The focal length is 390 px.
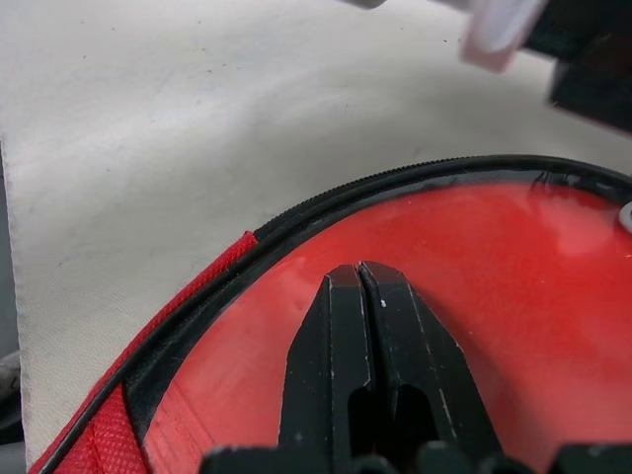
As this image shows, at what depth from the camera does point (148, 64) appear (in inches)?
8.53

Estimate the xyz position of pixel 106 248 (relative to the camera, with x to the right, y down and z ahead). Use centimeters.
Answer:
(-7.4, 0.4, 14.0)

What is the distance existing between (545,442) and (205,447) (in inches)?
2.83

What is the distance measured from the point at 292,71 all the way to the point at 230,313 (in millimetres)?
141

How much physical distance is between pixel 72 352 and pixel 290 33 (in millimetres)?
192

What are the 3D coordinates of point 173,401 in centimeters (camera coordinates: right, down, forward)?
(-3.2, 3.8, 9.0)

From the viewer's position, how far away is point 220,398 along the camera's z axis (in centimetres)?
8.9

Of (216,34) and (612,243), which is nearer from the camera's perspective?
(612,243)

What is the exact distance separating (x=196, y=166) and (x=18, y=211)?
7.4 cm

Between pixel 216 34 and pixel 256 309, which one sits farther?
pixel 216 34

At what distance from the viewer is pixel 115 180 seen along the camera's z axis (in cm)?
16.3

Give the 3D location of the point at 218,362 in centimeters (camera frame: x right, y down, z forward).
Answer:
(-2.2, 3.0, 9.5)

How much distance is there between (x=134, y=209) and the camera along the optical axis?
0.150 m

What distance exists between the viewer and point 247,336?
98 mm

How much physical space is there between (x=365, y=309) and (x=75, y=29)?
28.9 cm

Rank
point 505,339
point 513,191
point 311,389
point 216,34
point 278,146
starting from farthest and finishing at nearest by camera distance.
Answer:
1. point 216,34
2. point 278,146
3. point 513,191
4. point 505,339
5. point 311,389

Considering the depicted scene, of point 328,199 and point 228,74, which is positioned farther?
point 228,74

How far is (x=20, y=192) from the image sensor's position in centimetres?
16.5

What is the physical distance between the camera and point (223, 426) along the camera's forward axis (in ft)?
0.280

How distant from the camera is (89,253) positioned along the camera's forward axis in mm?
140

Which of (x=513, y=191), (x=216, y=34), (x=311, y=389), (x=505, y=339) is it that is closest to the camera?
(x=311, y=389)

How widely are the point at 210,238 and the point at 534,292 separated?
102 millimetres

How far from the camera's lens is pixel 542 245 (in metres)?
0.110
